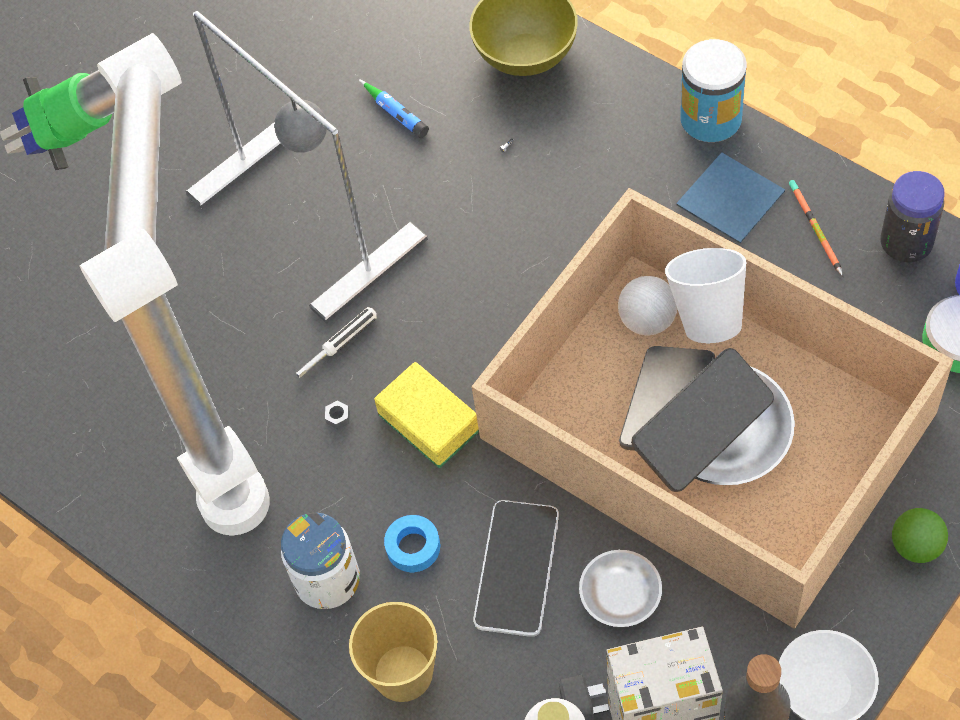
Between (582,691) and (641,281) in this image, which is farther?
(641,281)

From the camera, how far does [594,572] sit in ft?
6.14

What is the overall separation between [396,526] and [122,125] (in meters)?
0.52

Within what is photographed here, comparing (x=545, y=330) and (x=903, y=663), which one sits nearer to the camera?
(x=903, y=663)

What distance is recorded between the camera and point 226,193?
216.1 cm

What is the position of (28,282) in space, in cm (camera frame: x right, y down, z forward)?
(-53.7, -9.2, 211.9)

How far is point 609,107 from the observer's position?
2.18 m

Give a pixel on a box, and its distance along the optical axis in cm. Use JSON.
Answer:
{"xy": [664, 679], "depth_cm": 165.1}

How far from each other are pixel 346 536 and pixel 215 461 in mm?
155

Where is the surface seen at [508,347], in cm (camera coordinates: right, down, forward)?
(3.0, -1.3, 188.7)

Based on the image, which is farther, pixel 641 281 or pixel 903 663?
pixel 641 281

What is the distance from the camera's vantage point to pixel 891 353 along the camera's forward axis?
1884mm

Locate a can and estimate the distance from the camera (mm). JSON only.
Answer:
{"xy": [712, 90], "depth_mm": 2051}

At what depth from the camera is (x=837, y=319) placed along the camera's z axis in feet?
6.23

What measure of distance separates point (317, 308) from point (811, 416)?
22.60 inches

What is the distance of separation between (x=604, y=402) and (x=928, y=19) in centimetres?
158.2

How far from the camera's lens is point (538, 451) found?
74.53 inches

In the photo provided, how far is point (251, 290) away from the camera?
82.26 inches

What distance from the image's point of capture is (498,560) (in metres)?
1.89
